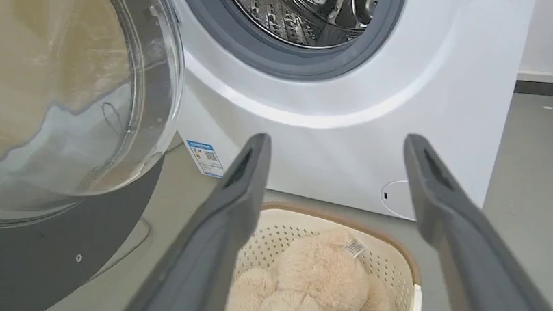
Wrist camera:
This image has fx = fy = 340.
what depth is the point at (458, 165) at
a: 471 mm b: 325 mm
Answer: a
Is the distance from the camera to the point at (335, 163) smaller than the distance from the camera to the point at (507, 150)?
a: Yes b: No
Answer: a
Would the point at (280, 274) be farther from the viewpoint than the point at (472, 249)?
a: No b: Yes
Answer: b
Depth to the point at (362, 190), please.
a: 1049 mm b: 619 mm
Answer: b
